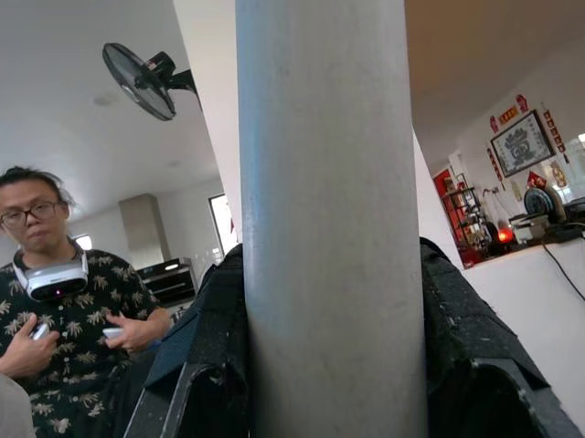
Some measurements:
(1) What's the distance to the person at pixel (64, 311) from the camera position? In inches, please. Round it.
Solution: Maybe 40 in.
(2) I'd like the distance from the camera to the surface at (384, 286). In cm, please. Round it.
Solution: 6 cm from the camera.
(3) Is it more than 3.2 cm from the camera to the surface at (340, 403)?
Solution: yes
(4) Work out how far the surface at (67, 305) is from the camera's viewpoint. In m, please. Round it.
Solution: Roughly 1.02 m.
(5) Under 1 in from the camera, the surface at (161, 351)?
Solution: no
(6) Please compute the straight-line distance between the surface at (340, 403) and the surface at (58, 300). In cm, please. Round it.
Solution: Estimated: 118 cm.
